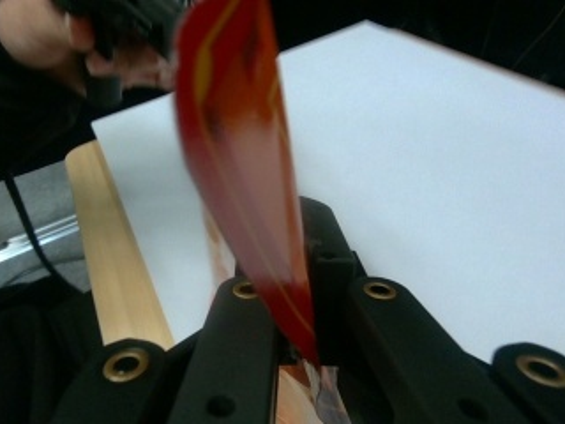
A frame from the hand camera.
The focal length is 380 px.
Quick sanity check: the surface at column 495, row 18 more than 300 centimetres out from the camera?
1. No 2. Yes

1.

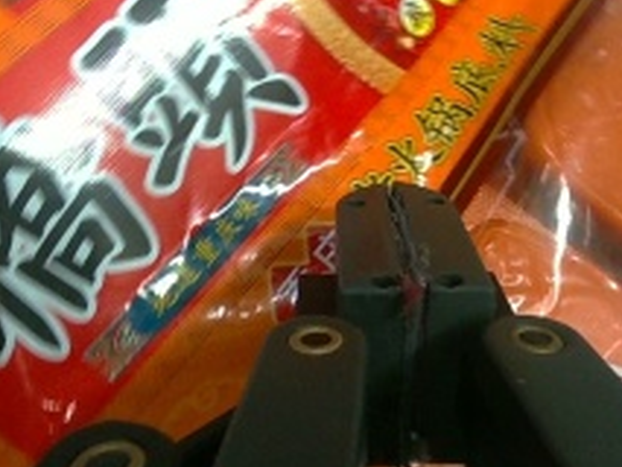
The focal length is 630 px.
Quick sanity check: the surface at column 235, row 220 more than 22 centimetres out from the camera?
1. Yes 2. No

2.

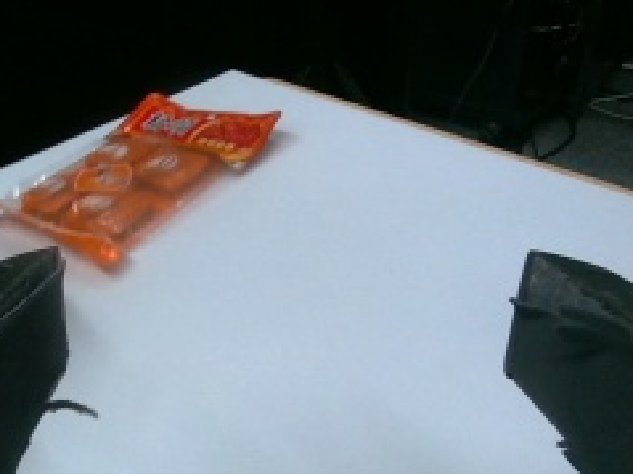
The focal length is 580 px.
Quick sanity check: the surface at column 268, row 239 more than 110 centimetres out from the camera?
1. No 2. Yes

1.

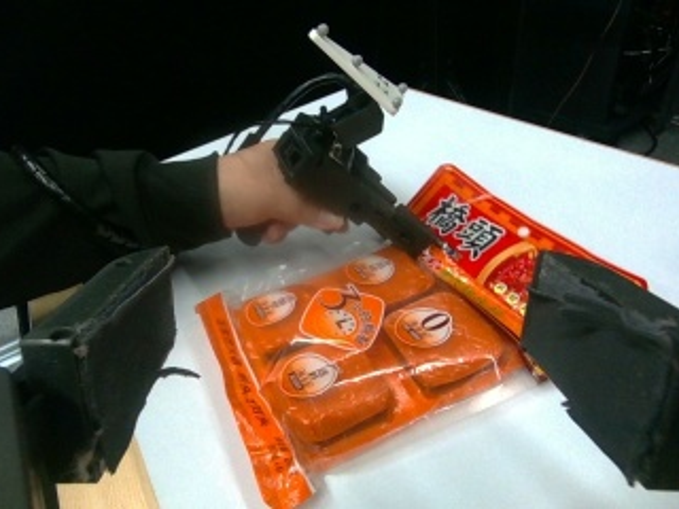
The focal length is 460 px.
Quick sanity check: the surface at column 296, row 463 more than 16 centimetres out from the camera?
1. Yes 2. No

1.

